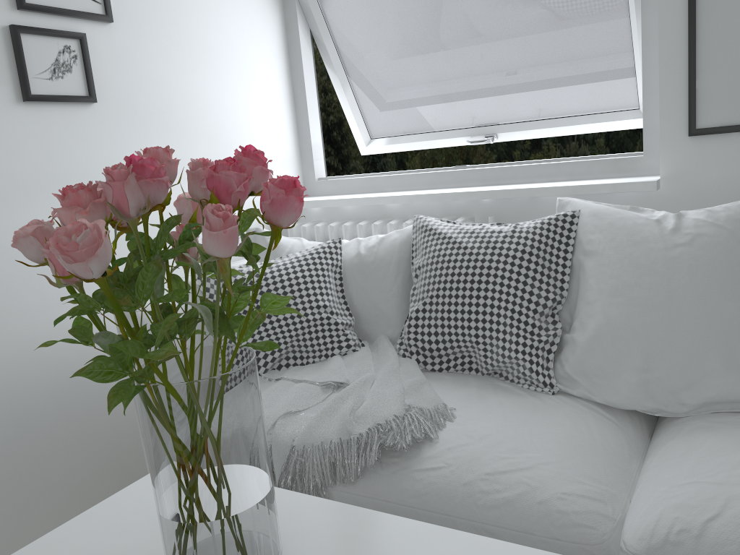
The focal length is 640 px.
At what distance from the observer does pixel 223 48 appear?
2338 millimetres

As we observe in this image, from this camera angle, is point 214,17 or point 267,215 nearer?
point 267,215

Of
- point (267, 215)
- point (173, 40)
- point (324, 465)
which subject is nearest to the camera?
point (267, 215)

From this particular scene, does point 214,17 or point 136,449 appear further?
point 214,17

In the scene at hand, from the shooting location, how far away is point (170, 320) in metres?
0.71

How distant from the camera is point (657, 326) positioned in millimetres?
1461

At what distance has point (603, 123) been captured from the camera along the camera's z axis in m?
2.45

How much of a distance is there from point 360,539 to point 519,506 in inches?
15.5

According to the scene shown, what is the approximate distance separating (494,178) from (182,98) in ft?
3.69

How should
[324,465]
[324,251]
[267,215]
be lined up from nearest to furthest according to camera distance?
[267,215] < [324,465] < [324,251]

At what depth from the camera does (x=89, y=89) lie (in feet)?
6.10

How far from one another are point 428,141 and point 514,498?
1895 mm

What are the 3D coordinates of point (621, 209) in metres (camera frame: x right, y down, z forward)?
(0.66, -0.18, 1.68)

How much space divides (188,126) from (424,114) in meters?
1.05

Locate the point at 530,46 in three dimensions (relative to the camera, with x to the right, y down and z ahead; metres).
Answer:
(0.60, -0.86, 2.39)

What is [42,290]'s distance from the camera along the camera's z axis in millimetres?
1761

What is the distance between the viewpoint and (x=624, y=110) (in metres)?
2.41

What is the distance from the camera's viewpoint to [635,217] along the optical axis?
1.63 meters

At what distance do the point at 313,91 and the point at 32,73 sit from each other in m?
1.21

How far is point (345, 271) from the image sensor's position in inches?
78.6

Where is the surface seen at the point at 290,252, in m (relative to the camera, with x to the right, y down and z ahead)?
(-0.25, -0.08, 2.01)

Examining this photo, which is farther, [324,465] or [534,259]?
[534,259]

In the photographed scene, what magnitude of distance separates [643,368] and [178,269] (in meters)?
1.48
